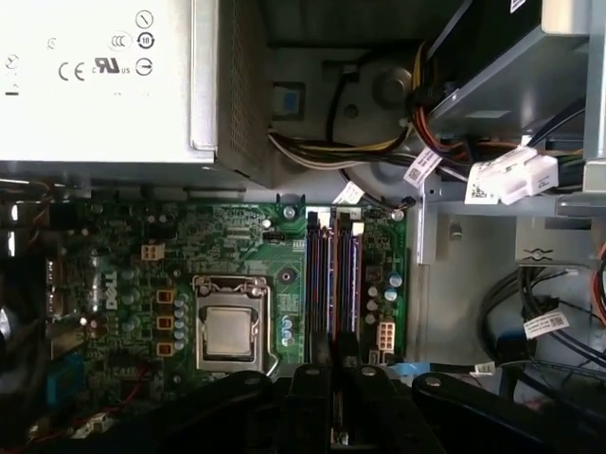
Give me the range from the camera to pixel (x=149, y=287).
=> The camera is 0.257m from pixel (x=149, y=287).
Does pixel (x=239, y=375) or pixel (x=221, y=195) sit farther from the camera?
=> That would be pixel (x=221, y=195).
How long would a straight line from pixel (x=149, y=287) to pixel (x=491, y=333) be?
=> 0.245m or so.
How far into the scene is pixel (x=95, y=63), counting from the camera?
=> The depth is 0.108m.
